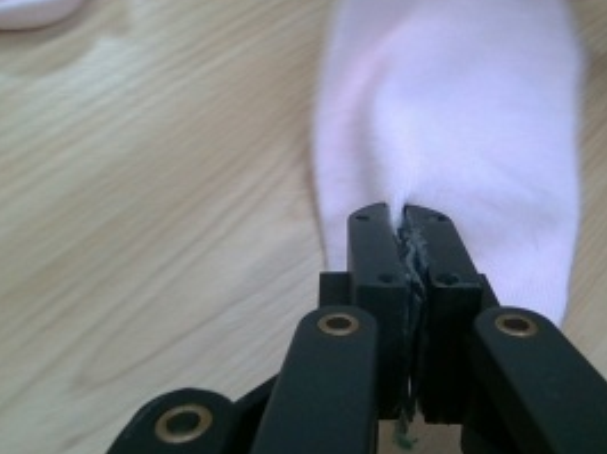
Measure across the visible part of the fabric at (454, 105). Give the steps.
Physical span ≈ 7.6 cm
Opposite edges: (321, 73), (578, 136)
Span in pixels = sqrt((578 - 321)^2 + (136 - 73)^2) = 265 px
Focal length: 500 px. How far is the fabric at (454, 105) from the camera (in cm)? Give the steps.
Distance = focal length * physical span / span in pixels = 500 * 7.6 / 265 = 14.3 cm
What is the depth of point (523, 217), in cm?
11.6
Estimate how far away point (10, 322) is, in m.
0.10
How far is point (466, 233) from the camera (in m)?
0.11
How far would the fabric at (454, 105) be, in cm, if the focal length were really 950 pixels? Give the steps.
Distance = focal length * physical span / span in pixels = 950 * 7.6 / 265 = 27.2 cm
